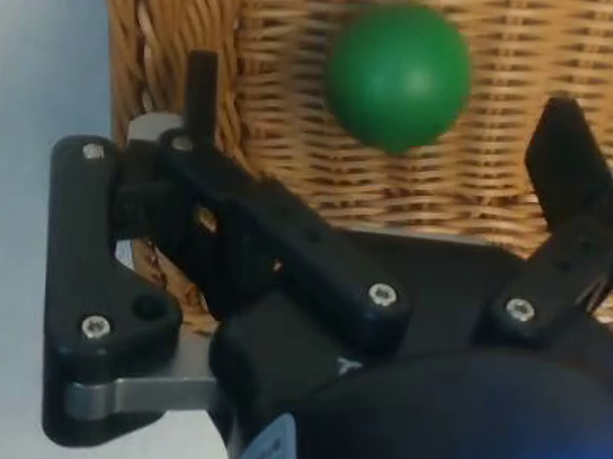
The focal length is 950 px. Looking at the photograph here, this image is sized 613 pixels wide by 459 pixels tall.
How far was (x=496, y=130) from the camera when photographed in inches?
12.77

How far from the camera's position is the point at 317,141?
32.6cm

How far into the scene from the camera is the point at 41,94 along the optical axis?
0.324m

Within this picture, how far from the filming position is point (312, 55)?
1.001ft

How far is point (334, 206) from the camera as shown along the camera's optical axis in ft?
1.117

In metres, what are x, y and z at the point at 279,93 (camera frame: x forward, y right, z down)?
(0.313, -0.009, -0.045)

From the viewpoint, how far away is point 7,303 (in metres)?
0.385

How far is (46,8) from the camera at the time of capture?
0.996 feet

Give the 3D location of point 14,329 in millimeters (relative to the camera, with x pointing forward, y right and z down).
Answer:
(394, -122, 42)

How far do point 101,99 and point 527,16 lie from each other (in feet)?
0.468

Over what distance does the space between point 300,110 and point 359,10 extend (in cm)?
4.1

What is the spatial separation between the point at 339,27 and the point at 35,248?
0.152 metres

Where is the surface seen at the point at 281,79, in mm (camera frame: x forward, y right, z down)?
(310, -8, -49)

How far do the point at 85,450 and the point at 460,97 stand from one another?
0.260 m

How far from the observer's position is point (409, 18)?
0.919 feet

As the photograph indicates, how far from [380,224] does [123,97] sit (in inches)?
4.63

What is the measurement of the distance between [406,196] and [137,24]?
13.2 cm

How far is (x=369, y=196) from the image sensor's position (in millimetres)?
340
